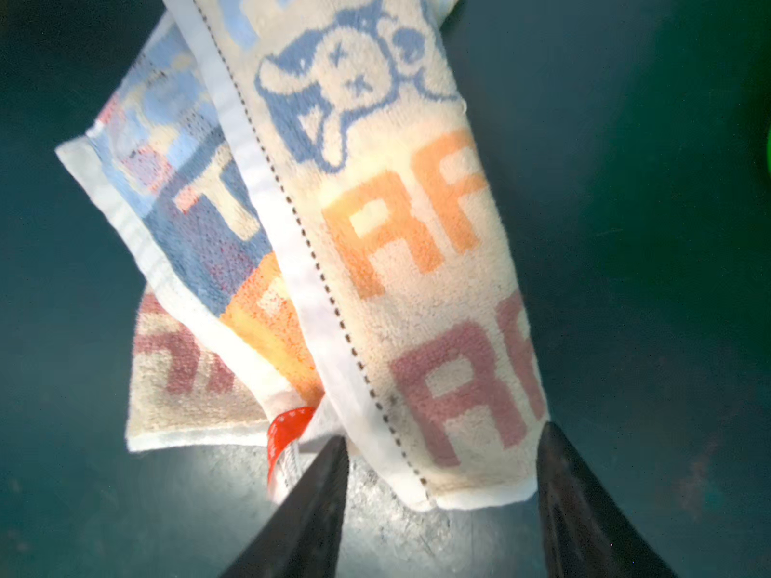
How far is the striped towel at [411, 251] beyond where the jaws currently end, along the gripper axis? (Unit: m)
0.046

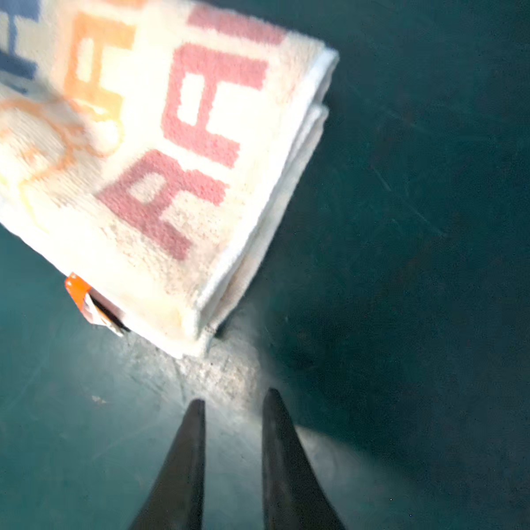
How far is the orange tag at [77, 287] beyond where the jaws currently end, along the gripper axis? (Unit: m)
0.046

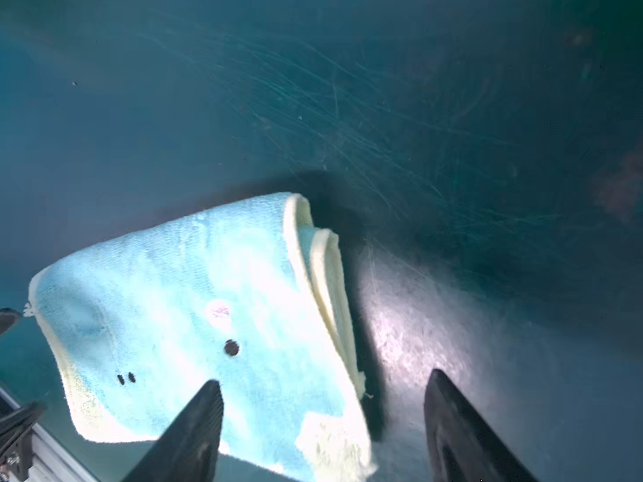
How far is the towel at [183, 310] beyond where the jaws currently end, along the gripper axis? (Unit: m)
0.068

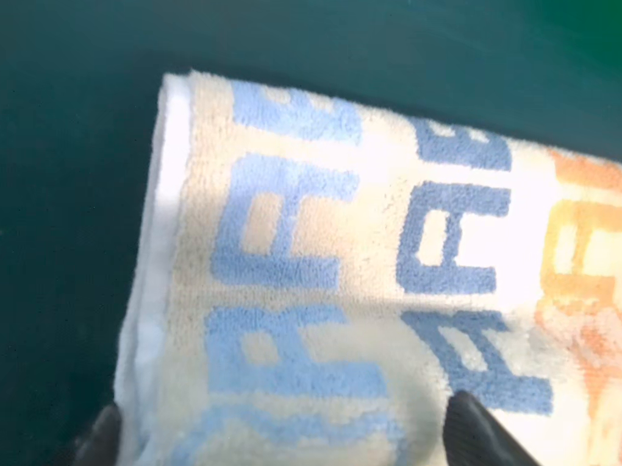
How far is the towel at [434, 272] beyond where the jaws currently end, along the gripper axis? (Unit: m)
0.040

